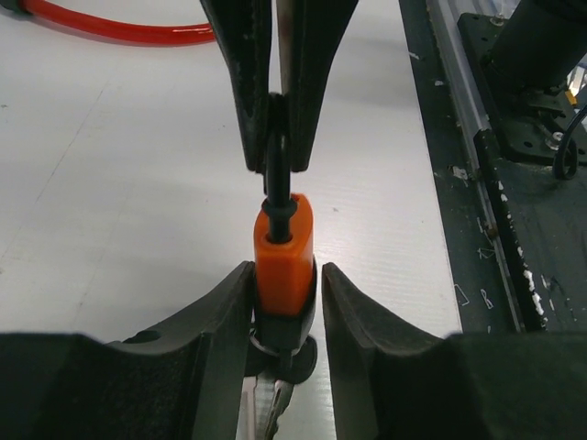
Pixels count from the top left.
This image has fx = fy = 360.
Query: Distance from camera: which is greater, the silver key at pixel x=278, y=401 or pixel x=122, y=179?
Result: It's pixel x=122, y=179.
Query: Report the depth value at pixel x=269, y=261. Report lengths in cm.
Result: Roughly 10.8 cm.
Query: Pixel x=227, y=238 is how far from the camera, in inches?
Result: Close to 7.9 in.
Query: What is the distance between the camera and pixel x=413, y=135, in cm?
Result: Depth: 26.6 cm.
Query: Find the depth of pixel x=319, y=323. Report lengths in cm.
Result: About 17.8 cm from the camera.
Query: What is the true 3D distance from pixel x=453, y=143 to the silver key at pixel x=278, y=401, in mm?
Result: 240 mm or so.
